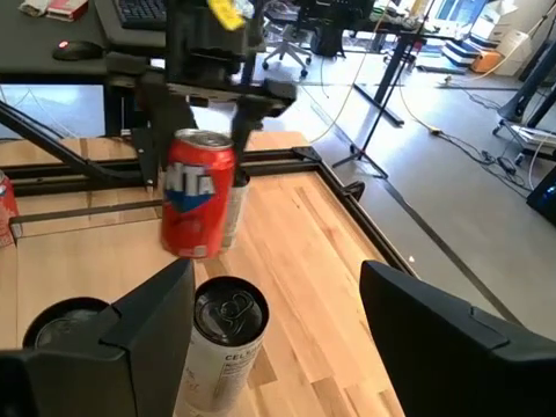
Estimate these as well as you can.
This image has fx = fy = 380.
(1) The spot at (536, 93) — depth?
(A) 9.101 metres
(B) 4.149 metres
(C) 19.964 metres
(D) 43.794 metres
Solution: B
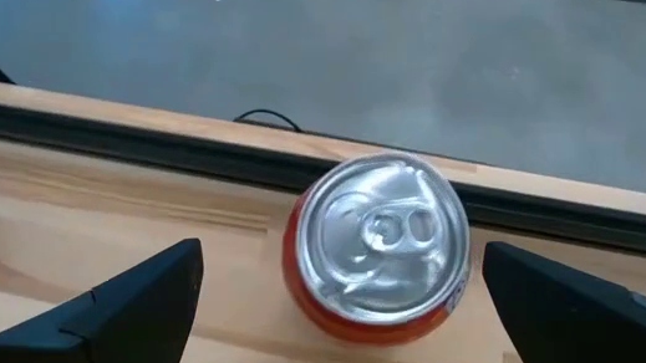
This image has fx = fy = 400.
(2) The spot at (517, 70) — depth?
(A) 11.550 metres
(B) 1.353 metres
(C) 5.652 metres
(D) 2.766 metres
Solution: B
